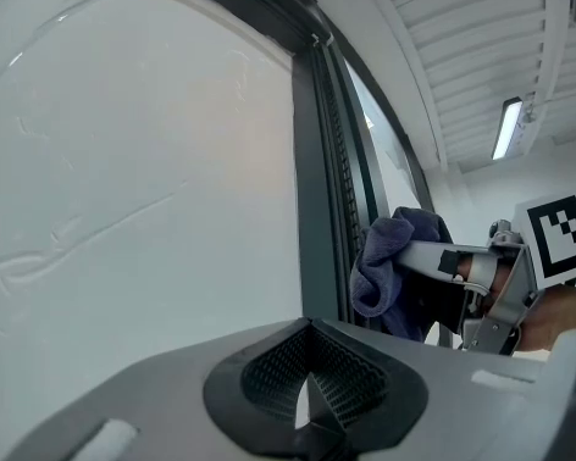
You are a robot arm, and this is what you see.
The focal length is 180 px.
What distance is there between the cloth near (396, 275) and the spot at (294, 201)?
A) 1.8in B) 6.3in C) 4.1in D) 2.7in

B)

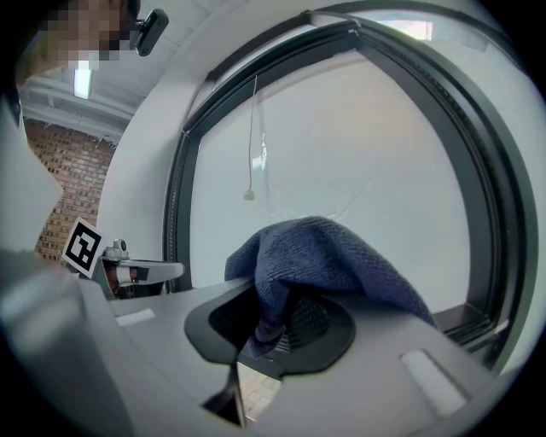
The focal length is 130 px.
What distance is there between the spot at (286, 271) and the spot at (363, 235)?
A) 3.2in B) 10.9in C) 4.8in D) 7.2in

D)

